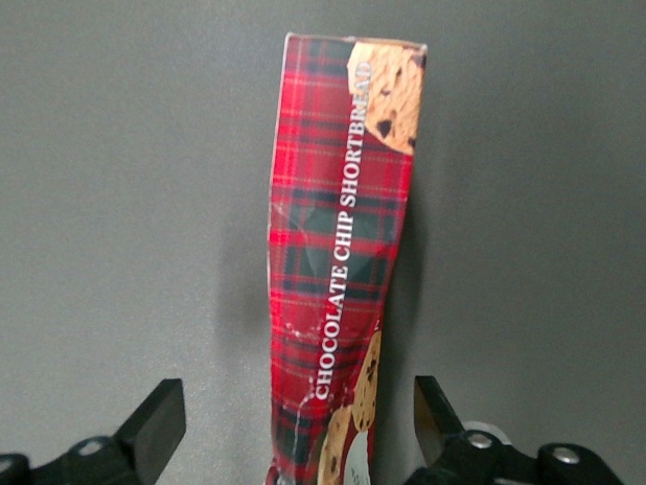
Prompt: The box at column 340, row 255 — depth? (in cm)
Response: 11.9

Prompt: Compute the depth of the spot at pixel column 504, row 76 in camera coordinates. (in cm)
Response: 19.9

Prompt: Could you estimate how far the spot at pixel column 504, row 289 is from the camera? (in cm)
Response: 20.2

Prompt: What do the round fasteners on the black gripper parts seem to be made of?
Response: Shiny metal

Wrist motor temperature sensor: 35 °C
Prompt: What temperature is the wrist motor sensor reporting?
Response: 35 °C

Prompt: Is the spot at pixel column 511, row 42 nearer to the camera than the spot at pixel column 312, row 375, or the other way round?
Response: spot at pixel column 312, row 375

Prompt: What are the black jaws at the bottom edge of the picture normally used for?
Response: Gripping objects

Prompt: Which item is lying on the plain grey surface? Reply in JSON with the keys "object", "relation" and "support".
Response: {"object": "red tartan shortbread package", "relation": "on", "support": "grey surface"}

